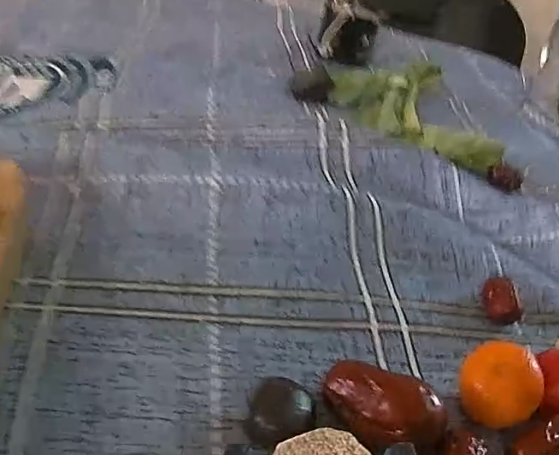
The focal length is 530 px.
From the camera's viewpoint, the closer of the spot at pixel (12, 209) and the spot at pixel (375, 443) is the spot at pixel (375, 443).
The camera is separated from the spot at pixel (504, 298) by 0.241 m.
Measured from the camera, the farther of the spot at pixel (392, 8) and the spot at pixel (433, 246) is the spot at pixel (392, 8).
